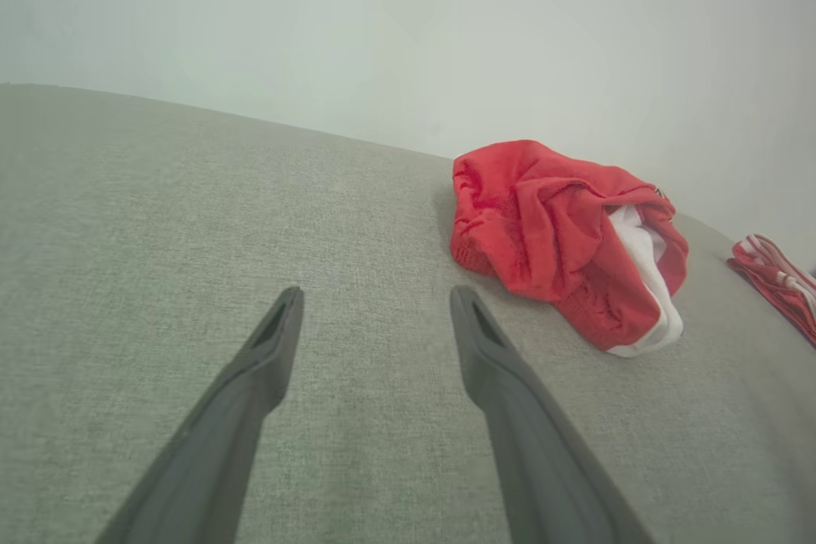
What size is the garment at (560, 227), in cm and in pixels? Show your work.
Actual size ≈ 17.5 cm
Edge pixels: (454, 163), (672, 294)
Size in pixels = √((672 - 454)² + (294 - 163)²) = 254 px
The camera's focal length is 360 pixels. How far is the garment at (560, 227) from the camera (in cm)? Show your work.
Distance = focal length × actual size / size in pixels = 360 × 17.5 / 254 = 24.8 cm
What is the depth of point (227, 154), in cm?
30.4
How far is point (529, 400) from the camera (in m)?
0.069
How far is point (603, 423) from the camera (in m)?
0.204
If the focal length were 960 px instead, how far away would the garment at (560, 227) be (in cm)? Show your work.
Distance = focal length × actual size / size in pixels = 960 × 17.5 / 254 = 66.1 cm
